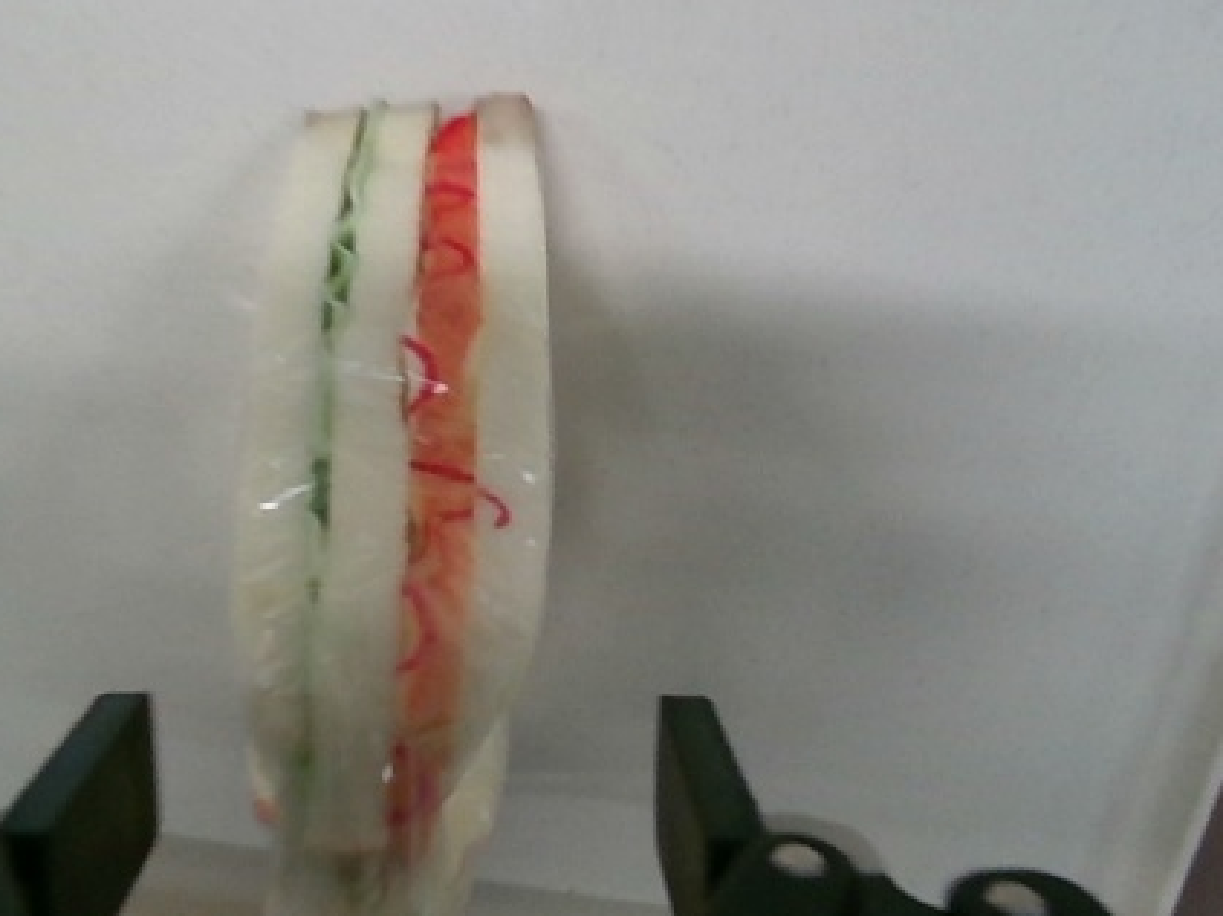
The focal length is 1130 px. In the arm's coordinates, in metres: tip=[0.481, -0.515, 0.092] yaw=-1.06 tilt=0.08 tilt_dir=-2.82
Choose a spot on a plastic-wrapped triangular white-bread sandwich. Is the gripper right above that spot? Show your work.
Plastic-wrapped triangular white-bread sandwich: at (394, 536)
Spot straight below the gripper: (415, 718)
Offset right in the image ≈ -0.003 m
Offset up in the image ≈ 0.026 m
Image right, in the arm's axes = (cos(yaw), sin(yaw)) = (cos(-1.06), sin(-1.06)) = (0.489, -0.872)
Image up, in the arm's axes = (-sin(yaw), cos(yaw)) = (0.872, 0.489)
Move = offset right × image right + offset up × image up = -0.003 × (0.489, -0.872) + 0.026 × (0.872, 0.489) = (0.021, 0.015) m
Goal = tip + move = (0.481, -0.515) + (0.021, 0.015) = (0.502, -0.500) m
Distance to move = √(0.021² + 0.015²) = 0.026 m
Lined up (within 0.02 m)? 0.026 ≥ 0.02, so no
